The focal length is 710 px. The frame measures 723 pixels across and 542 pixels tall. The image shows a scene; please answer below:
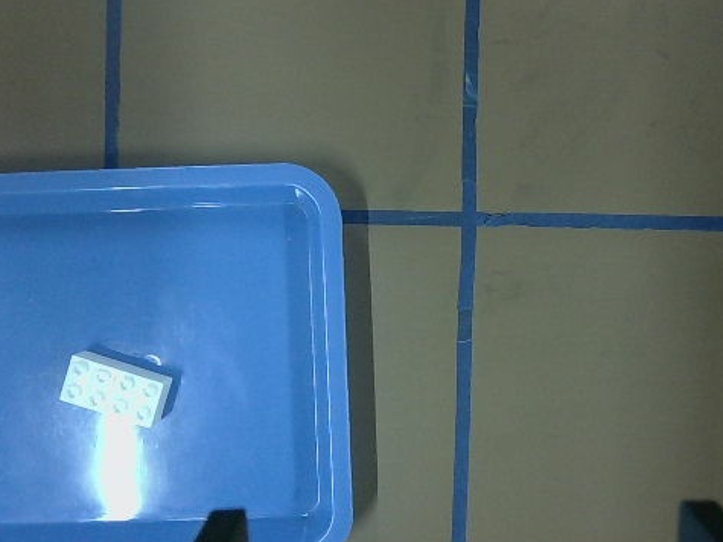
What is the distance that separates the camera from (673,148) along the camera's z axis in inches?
18.38

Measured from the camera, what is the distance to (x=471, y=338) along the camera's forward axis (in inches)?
19.04

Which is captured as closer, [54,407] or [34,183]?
[34,183]

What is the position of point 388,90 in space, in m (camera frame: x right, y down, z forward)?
(0.019, -0.122, 0.478)

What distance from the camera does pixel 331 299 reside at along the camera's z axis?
456 mm

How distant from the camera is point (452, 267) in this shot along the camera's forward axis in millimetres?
481

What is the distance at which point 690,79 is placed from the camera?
46.3 cm

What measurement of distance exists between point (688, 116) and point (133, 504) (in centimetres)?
46.6

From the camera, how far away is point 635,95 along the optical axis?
0.47 meters

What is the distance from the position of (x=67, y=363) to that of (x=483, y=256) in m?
0.30

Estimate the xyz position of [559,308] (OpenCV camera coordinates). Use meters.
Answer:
(0.136, 0.026, 0.478)

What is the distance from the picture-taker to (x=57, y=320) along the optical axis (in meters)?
0.50

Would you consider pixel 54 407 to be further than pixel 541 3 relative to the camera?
Yes

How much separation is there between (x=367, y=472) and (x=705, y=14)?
1.271 ft

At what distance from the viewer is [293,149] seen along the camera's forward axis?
48.4cm

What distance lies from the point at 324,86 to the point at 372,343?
0.18 meters

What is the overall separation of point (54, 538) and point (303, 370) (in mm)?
203

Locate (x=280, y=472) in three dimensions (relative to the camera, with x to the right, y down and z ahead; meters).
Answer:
(-0.056, 0.140, 0.496)

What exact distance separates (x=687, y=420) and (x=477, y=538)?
0.547 ft

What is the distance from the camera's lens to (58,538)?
495 millimetres
